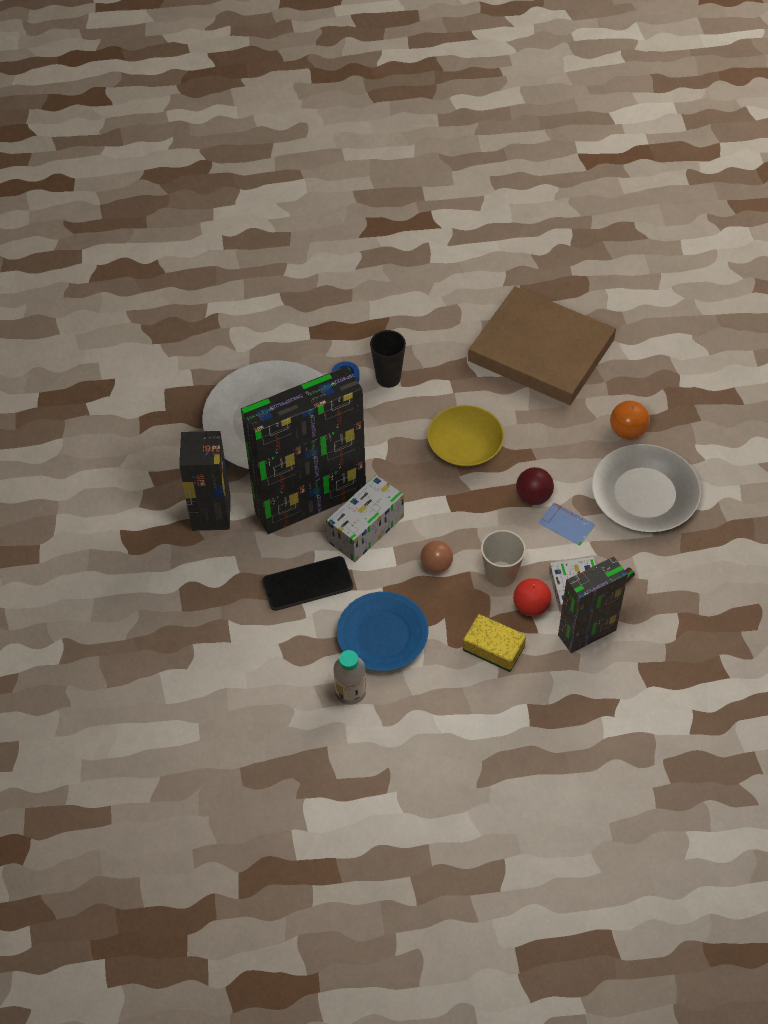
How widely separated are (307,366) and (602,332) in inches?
22.10

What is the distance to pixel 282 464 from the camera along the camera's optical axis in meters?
2.676

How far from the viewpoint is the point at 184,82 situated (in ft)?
11.492

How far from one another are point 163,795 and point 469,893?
0.506 metres

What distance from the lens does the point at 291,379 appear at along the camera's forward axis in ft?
9.854

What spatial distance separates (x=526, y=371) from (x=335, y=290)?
434mm

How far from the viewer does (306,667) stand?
2.662 meters

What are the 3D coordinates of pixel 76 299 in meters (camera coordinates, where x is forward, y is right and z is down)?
(3.140, -0.603, -0.417)

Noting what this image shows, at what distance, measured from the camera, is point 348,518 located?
9.015 feet

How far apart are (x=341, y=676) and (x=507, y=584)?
36.2 centimetres

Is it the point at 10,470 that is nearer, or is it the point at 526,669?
the point at 526,669

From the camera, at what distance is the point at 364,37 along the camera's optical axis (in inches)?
141.03

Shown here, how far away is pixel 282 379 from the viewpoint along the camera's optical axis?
300.5 centimetres

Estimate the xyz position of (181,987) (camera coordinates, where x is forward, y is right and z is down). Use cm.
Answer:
(235.6, -29.8, 70.0)

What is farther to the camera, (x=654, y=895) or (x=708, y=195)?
(x=708, y=195)

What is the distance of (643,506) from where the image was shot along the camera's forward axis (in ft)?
9.302

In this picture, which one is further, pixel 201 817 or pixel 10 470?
pixel 10 470
